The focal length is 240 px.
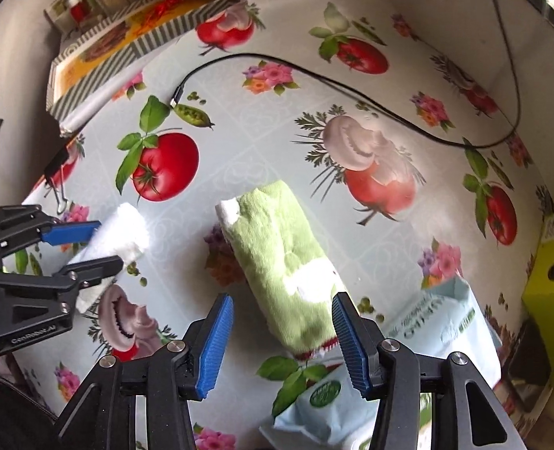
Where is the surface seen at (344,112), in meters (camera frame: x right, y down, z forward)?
(0.063, -0.107, 0.206)

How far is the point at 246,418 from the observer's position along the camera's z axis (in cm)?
14.5

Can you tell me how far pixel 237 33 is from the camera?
0.215m

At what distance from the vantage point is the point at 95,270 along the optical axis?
0.444ft

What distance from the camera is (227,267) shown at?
0.573ft

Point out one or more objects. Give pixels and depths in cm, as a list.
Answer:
- white roll (128, 228): 16.7 cm
- folded green towel (277, 244): 14.0 cm

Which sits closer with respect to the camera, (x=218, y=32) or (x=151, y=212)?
(x=151, y=212)

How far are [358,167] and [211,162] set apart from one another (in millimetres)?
124

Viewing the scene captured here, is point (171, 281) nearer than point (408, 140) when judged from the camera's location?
Yes

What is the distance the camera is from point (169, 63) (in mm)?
211

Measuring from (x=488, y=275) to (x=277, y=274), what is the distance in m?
0.213

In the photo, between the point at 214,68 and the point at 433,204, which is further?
the point at 214,68

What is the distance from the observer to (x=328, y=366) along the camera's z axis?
0.156m

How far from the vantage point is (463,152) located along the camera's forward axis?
0.200 metres

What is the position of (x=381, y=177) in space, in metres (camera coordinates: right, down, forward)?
(0.089, -0.041, 0.190)

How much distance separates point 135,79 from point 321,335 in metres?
0.312

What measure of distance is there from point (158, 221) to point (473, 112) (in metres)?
0.388

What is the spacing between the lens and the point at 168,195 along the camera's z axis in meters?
0.189
